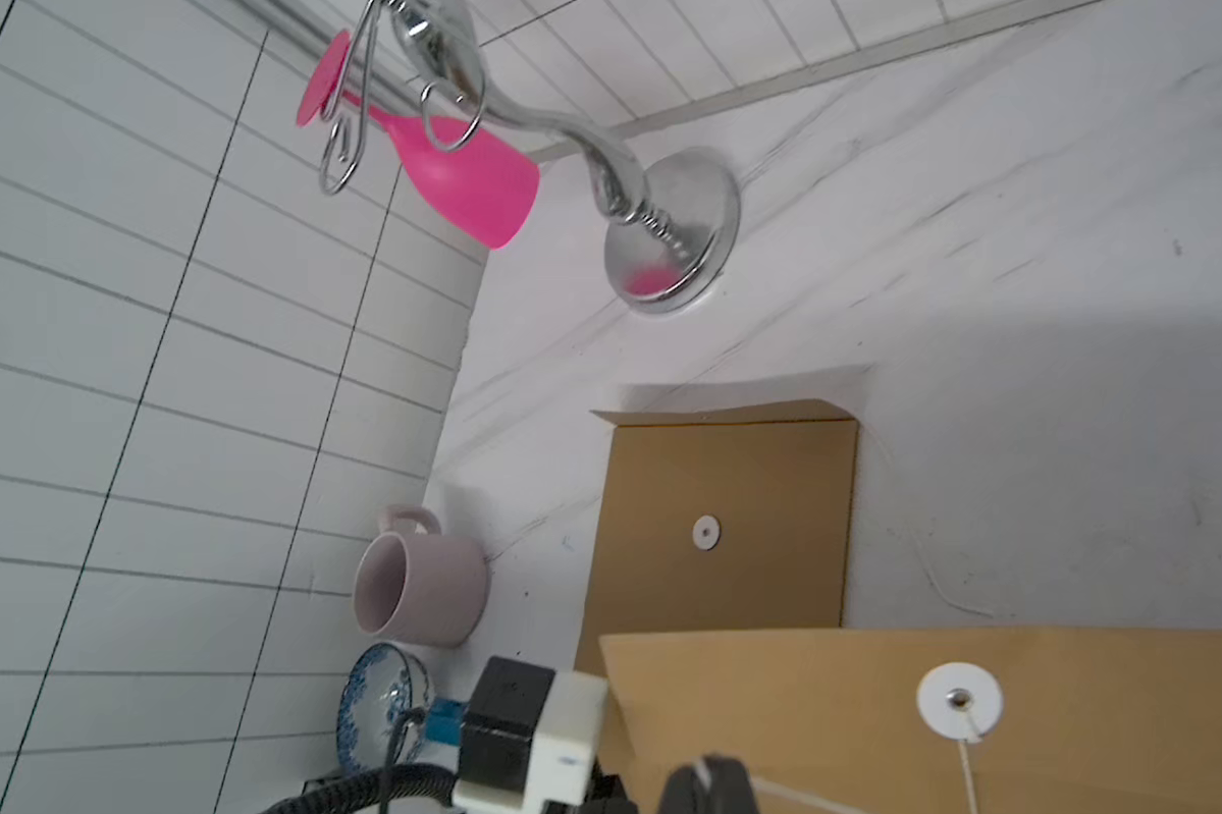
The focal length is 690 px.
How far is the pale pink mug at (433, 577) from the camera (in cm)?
68.5
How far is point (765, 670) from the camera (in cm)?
22.0
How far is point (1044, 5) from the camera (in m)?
0.506
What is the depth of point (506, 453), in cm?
72.7
